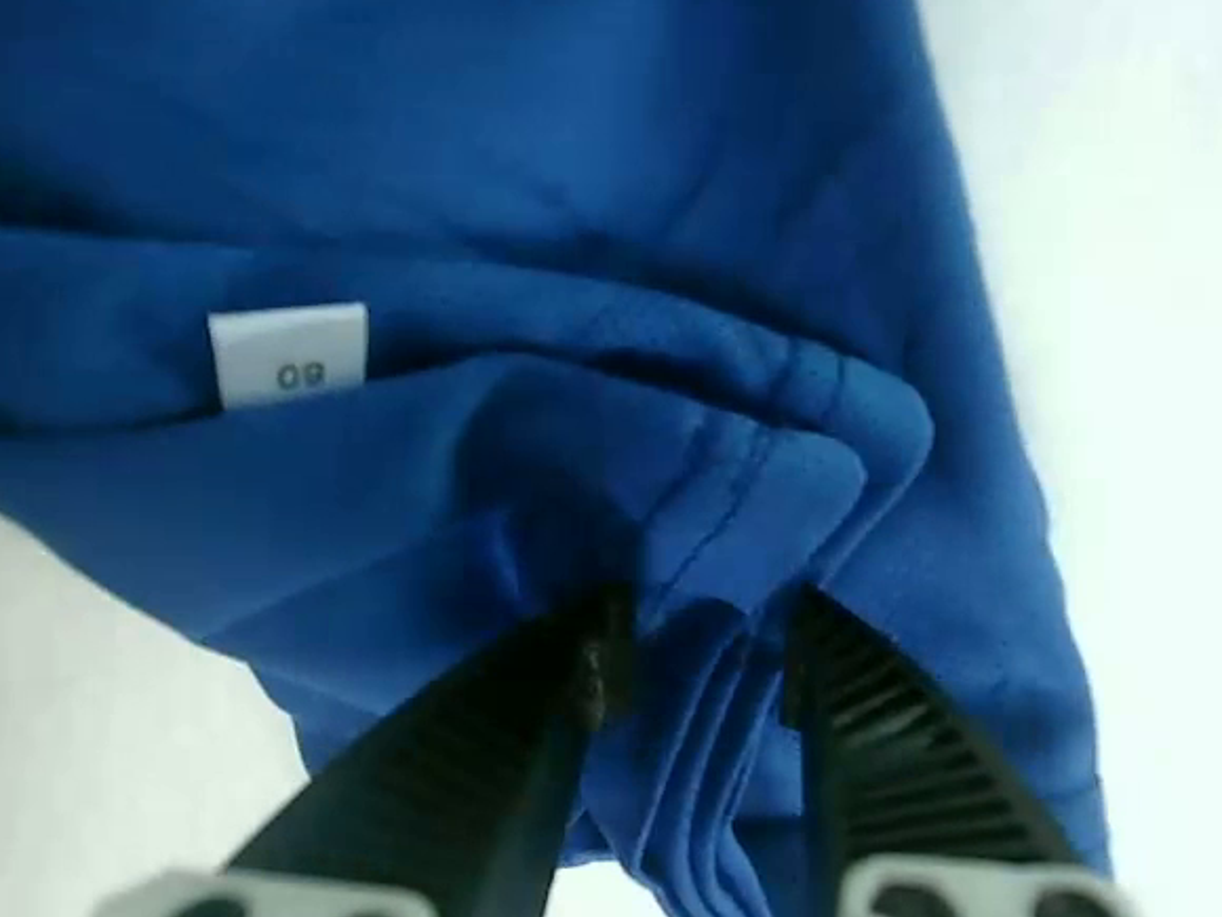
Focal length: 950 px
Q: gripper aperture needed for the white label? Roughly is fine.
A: 12 mm
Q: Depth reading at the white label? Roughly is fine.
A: 127 mm
